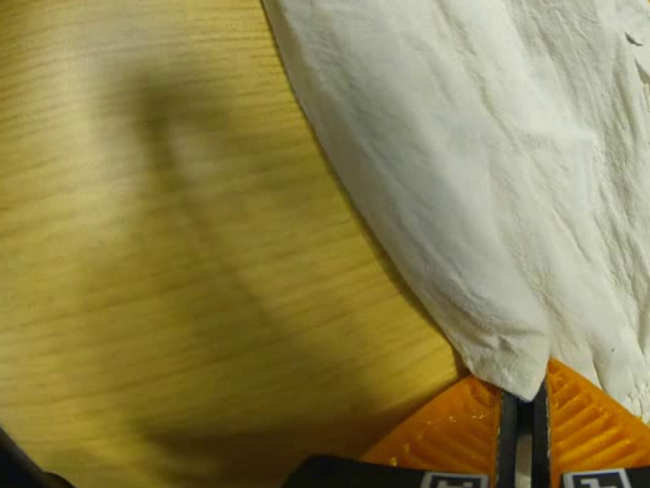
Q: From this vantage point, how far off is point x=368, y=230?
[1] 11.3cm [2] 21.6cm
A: 1
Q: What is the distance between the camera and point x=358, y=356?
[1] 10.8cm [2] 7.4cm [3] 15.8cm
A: 1
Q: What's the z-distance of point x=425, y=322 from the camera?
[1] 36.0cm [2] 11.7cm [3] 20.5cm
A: 2
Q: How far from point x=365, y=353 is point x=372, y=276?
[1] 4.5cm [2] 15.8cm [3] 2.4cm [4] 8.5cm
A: 3
